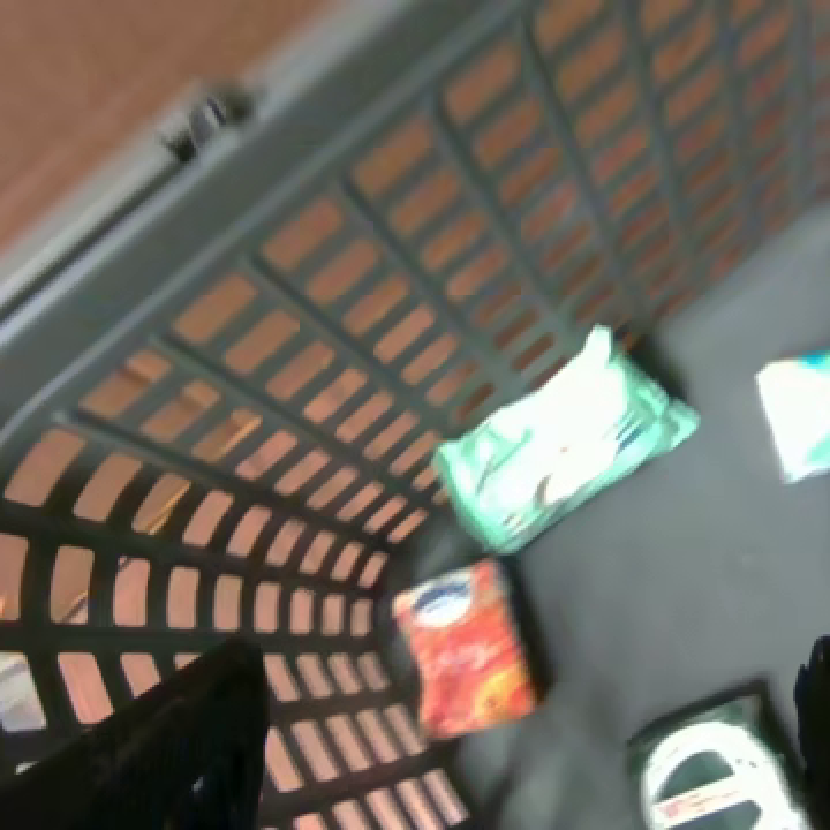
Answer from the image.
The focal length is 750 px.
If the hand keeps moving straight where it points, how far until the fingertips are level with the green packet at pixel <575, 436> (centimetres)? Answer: Still 24.5cm.
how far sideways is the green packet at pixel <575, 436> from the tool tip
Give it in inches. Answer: Around 0.9in right.
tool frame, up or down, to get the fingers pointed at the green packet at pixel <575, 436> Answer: It's down in the gripper's frame.
